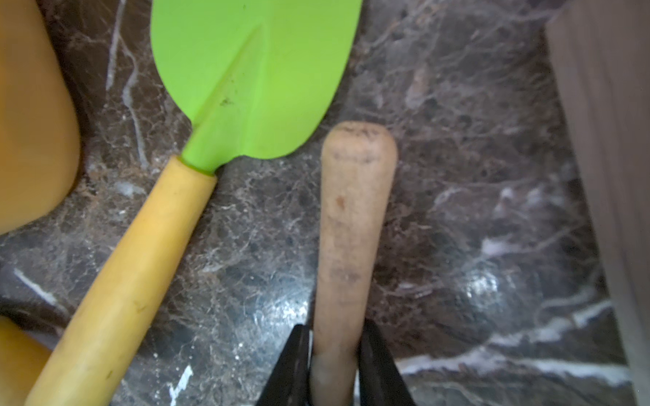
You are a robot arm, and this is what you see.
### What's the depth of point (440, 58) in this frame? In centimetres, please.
7.6 cm.

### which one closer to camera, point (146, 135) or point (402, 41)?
Point (402, 41).

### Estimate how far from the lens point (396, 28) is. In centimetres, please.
7.7 cm.

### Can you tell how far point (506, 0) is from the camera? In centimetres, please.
7.0 cm.

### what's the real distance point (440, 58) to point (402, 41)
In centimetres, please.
1.3 cm.

